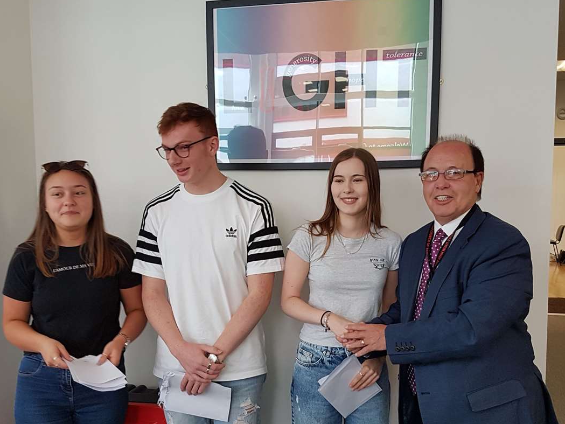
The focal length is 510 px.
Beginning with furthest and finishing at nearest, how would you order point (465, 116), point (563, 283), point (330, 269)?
1. point (563, 283)
2. point (465, 116)
3. point (330, 269)

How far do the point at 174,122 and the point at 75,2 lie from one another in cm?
114

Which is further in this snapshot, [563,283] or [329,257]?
[563,283]

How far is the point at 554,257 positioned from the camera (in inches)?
480

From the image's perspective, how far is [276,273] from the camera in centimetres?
230

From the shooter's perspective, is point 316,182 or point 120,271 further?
point 316,182

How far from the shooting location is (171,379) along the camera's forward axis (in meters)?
1.86

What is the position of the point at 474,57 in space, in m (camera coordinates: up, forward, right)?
(0.65, 2.18, 0.82)

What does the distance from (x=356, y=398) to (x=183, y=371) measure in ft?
2.11

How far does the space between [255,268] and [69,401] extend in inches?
32.7

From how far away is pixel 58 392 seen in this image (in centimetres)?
180

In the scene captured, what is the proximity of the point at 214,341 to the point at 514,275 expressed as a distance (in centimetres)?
106

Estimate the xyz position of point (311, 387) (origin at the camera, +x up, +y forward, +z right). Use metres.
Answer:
(-0.64, 1.81, 0.11)

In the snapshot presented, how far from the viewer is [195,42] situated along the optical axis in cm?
241

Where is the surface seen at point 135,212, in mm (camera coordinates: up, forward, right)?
(-2, 2473, -714)

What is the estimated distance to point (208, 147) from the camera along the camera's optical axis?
1.88m

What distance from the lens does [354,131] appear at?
227cm

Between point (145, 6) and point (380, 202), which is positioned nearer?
point (380, 202)

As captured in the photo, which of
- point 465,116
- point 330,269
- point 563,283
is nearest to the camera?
point 330,269

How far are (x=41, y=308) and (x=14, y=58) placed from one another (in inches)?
50.7

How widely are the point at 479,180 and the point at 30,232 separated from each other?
2.05 meters

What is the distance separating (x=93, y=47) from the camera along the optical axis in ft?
8.23

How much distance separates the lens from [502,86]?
7.09ft
